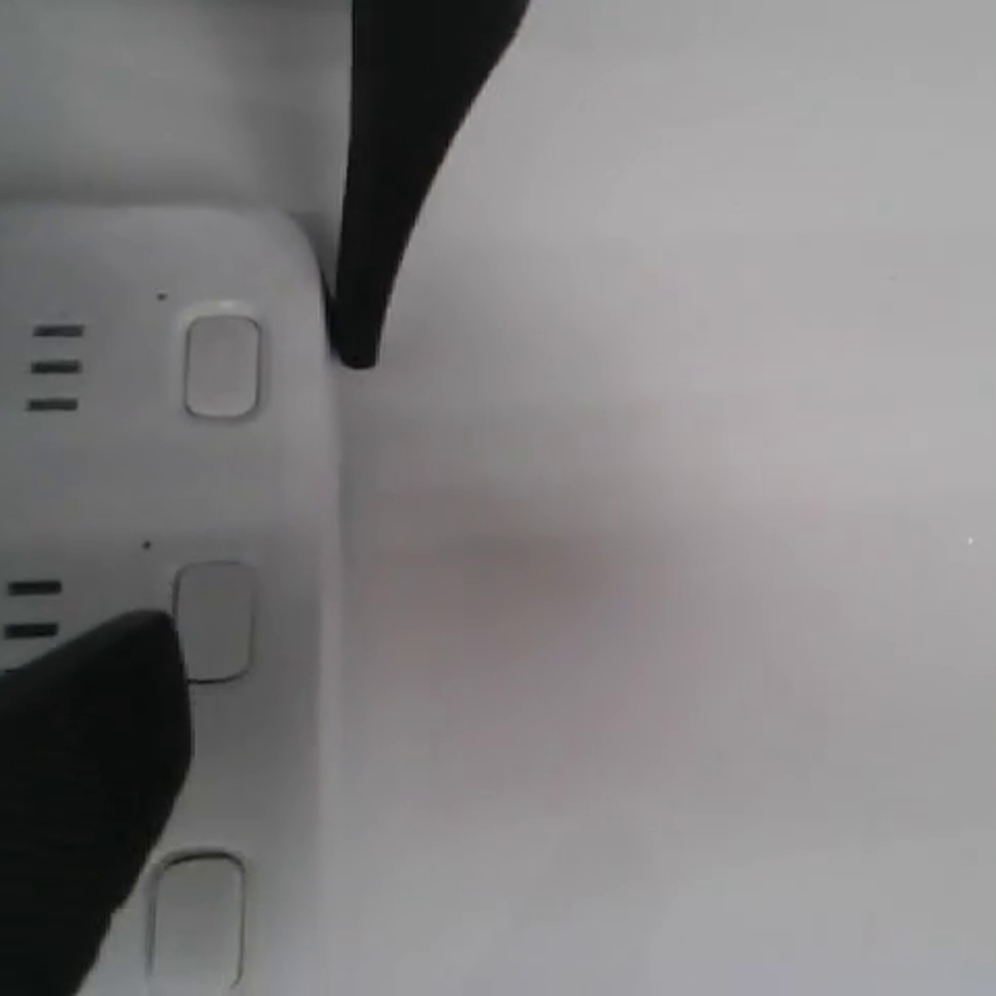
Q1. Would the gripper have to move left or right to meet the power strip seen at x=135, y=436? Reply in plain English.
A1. To reach the power strip seen at x=135, y=436, the hand has to go left.

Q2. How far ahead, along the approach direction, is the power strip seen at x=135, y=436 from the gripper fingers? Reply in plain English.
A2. Counting only the direction the gripper points, the power strip seen at x=135, y=436 is ahead of the jaw tips by 55 millimeters.

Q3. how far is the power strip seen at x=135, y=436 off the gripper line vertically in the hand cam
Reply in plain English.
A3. Viewed through the wrist-mounted camera, the power strip seen at x=135, y=436 is displaced vertically from the gripper's boresight by 19 millimeters up.

